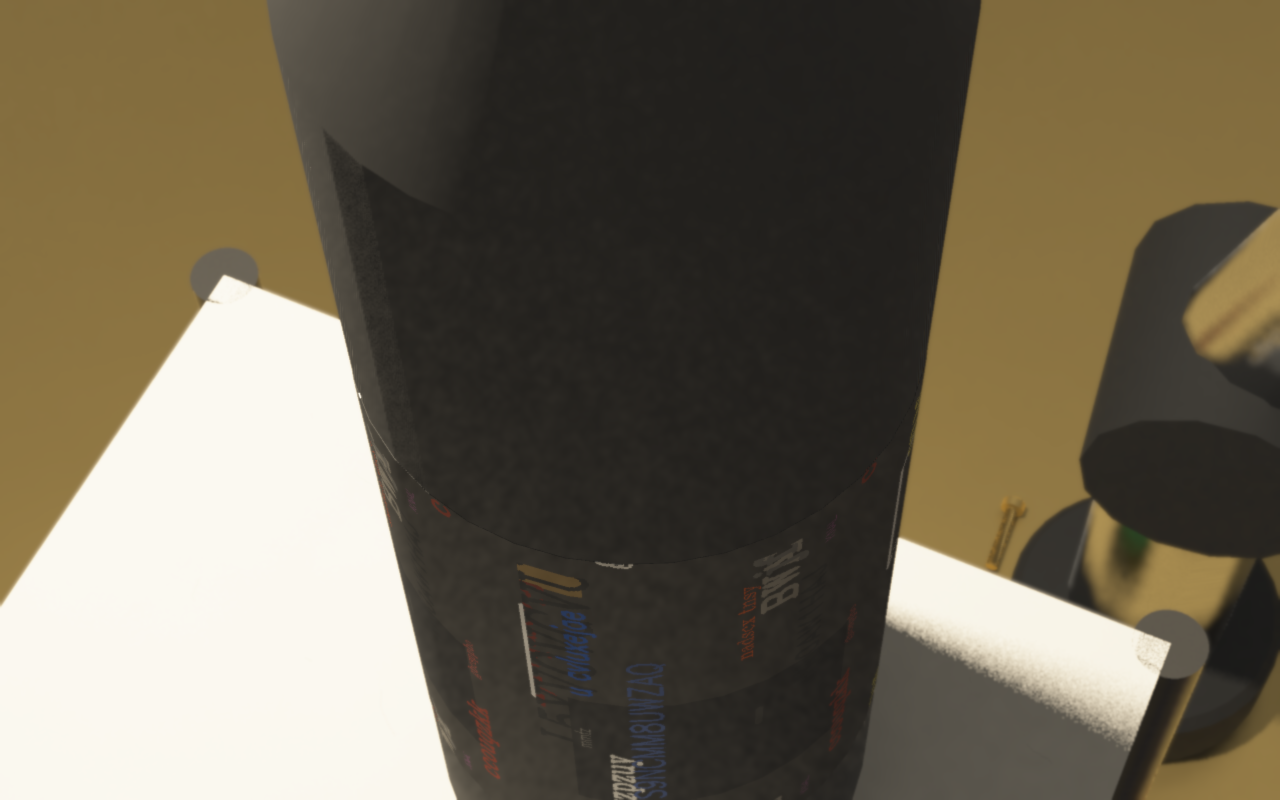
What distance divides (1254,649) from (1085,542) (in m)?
0.09

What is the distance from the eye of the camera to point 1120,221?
1042mm

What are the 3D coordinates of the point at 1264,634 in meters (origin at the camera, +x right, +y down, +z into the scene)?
(0.242, 0.091, 0.895)

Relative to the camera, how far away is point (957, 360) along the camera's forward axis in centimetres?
100.5

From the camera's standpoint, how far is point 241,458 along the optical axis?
51.7 centimetres

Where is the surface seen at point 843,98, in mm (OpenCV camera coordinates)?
(23, -34, 260)

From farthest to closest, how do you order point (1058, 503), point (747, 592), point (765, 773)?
point (1058, 503) > point (765, 773) > point (747, 592)

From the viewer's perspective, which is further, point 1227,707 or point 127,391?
point 127,391

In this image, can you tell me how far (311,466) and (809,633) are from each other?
0.18m

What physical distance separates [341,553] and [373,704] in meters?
0.04

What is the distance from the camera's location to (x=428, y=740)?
48.0cm

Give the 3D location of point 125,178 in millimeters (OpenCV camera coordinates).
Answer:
(-237, -102, 1067)

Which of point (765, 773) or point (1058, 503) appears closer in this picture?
point (765, 773)

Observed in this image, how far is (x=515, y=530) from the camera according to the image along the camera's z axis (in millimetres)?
325

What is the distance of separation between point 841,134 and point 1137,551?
1.912 feet

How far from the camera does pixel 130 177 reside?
1067 millimetres

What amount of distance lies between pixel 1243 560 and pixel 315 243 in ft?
1.46

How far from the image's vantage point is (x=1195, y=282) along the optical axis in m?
0.74

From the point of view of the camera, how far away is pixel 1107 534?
2.727 feet

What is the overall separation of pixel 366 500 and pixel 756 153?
0.27 metres

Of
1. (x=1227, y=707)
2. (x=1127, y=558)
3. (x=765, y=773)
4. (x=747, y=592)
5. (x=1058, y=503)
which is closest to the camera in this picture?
(x=747, y=592)

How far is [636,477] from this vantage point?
1.002ft

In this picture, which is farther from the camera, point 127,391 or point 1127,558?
point 127,391
